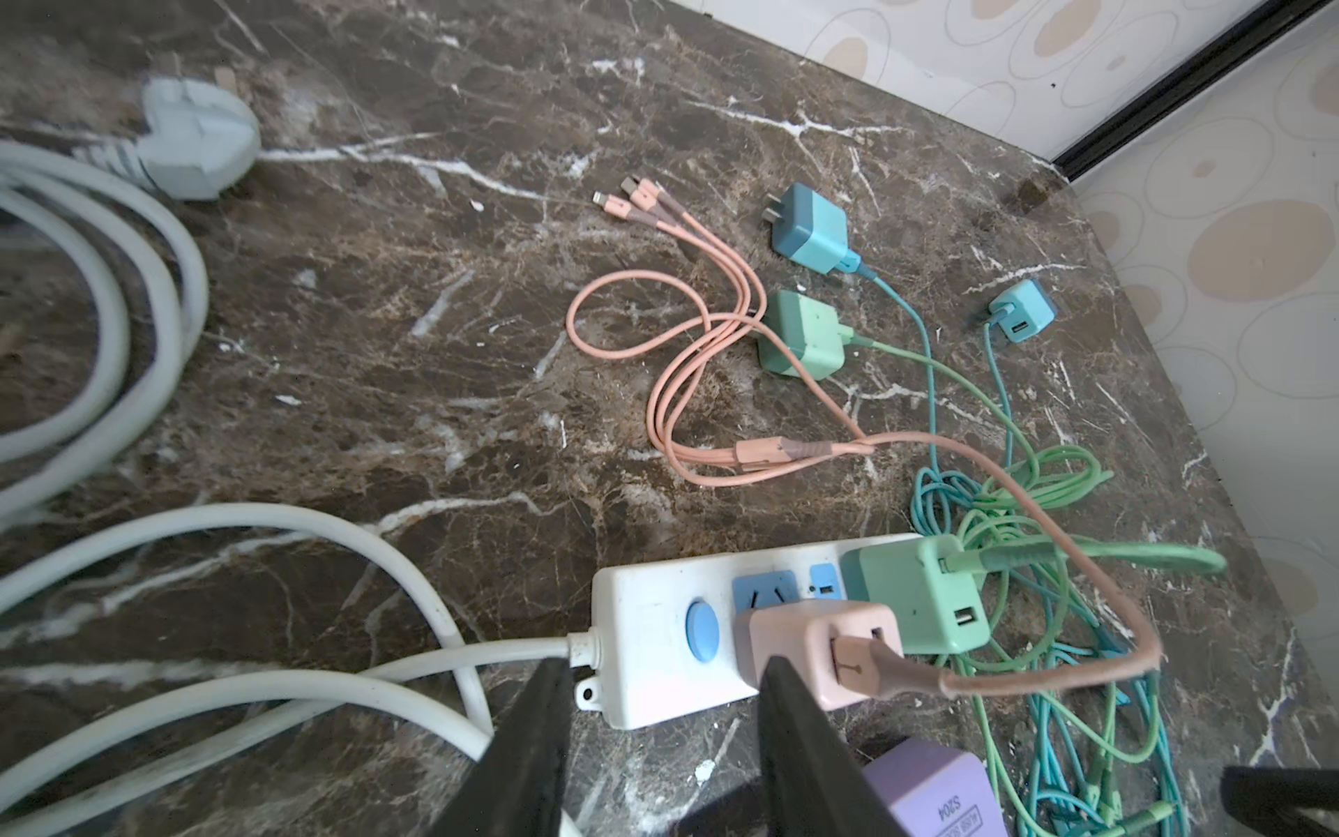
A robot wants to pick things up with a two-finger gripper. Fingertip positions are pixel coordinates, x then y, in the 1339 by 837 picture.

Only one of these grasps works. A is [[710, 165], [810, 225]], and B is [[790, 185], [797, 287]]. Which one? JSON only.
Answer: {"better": "B", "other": "finger_hits_object"}

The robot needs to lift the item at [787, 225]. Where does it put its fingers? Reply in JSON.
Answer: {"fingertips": [[771, 263], [780, 188]]}

